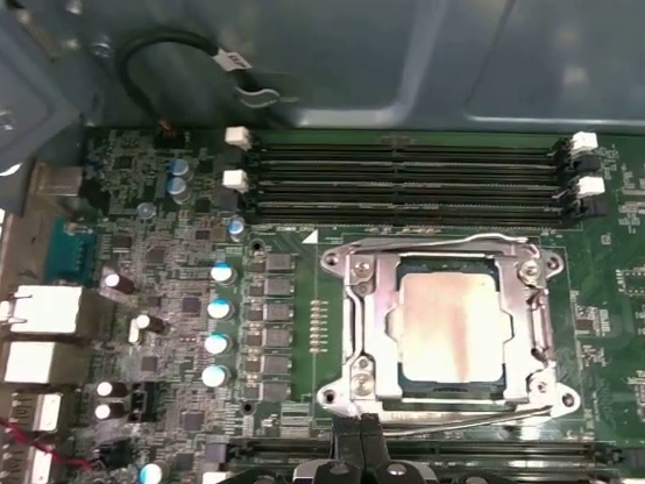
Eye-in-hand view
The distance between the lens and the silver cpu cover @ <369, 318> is 18.3 cm.
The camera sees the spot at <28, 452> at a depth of 16.1 cm.
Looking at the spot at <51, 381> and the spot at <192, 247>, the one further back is the spot at <192, 247>.
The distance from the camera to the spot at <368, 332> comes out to 18.2 cm.
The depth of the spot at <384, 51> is 17.2 cm.
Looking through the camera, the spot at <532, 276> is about 18.7 cm away.
